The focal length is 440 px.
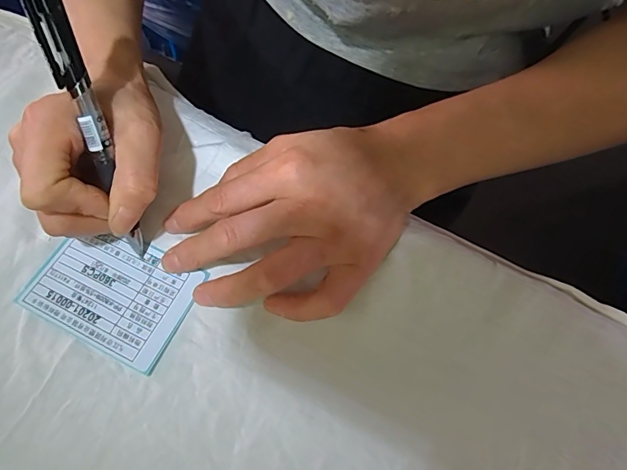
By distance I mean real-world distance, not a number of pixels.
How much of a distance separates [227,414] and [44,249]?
0.13 meters

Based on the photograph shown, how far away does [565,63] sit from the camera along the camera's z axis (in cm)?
25.9

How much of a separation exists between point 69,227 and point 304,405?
14.2 centimetres

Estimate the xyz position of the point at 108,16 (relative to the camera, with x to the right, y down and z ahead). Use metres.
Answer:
(-0.119, -0.127, 0.239)

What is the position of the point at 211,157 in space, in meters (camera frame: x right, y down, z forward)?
(-0.064, -0.048, 0.265)

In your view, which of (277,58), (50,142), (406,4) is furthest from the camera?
(277,58)

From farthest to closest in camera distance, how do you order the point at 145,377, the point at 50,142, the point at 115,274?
the point at 115,274, the point at 145,377, the point at 50,142

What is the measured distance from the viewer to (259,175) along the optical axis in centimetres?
21.7

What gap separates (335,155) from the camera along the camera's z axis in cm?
22.7

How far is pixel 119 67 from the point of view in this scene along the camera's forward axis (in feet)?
0.76

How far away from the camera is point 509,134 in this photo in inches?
10.07

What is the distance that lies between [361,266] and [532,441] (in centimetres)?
10.8

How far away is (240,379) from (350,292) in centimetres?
6.9

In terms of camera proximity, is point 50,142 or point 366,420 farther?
point 366,420

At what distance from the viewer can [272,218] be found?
21.0 cm

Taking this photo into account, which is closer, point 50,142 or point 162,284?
point 50,142

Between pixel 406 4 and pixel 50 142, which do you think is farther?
pixel 406 4

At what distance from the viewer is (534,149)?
0.26 m

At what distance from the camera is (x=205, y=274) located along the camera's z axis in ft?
0.77

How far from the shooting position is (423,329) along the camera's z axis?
9.23 inches

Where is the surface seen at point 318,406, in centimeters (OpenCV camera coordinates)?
(0.1, 8.2, 21.1)

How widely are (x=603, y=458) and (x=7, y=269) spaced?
0.30 m

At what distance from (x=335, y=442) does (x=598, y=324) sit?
0.488 feet
